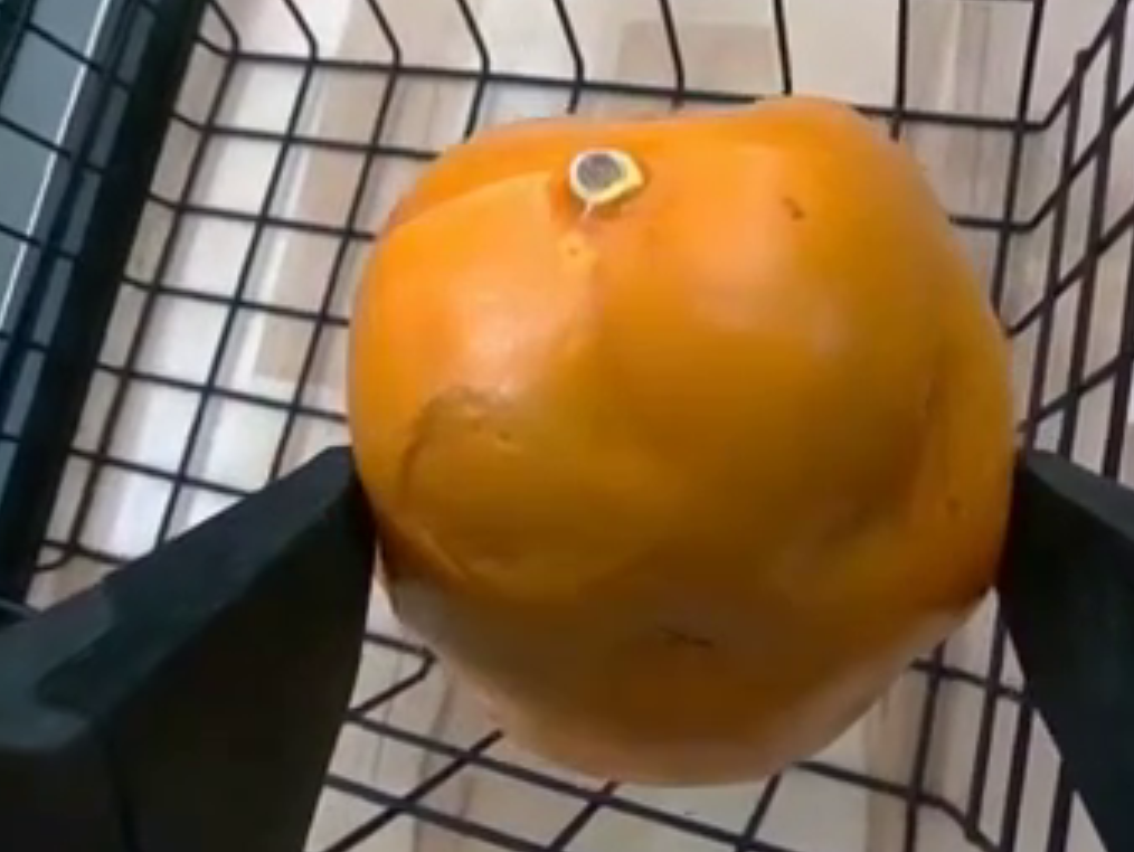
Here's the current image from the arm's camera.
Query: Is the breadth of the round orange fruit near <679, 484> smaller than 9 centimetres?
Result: yes
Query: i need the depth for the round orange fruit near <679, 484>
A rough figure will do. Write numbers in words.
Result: eight centimetres
